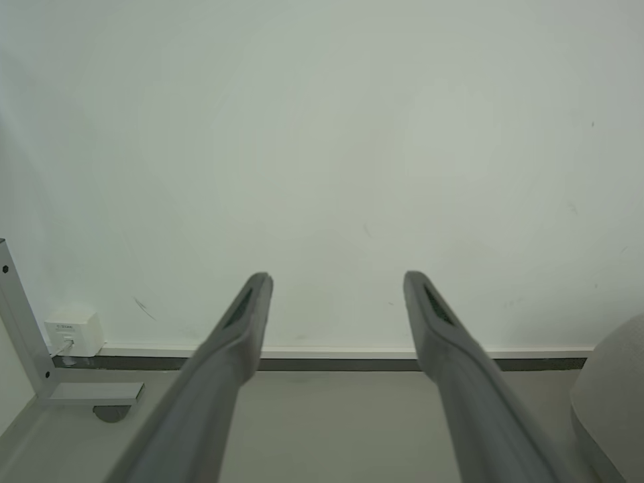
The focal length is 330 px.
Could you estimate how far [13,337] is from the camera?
550 millimetres

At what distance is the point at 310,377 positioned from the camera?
0.78m

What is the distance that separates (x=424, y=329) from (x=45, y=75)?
2.441ft

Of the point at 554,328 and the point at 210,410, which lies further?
the point at 554,328

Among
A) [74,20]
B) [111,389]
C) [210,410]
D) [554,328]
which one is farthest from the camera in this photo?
[554,328]

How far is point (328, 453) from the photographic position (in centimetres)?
60.8

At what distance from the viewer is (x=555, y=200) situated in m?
0.65

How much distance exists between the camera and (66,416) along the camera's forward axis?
0.65 m

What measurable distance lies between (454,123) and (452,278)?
321 mm

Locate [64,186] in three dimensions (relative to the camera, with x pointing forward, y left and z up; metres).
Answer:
(0.620, 0.485, 0.103)

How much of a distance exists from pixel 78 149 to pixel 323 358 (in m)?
0.65

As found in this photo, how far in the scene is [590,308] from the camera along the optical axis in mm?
759

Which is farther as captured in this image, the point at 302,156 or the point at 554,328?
the point at 554,328

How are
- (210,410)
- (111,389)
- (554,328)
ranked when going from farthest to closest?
(554,328) > (111,389) > (210,410)

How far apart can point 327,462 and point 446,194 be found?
561mm

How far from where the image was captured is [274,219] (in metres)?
0.65

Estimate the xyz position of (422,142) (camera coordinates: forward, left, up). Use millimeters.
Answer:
(604, -184, 182)

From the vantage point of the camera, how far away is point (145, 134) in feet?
1.93

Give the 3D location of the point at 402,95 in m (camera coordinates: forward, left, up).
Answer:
(0.574, -0.139, 0.253)

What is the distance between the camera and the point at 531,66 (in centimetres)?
55.8

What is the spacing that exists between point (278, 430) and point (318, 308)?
0.860 feet

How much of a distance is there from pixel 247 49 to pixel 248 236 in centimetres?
32.8

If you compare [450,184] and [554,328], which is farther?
[554,328]
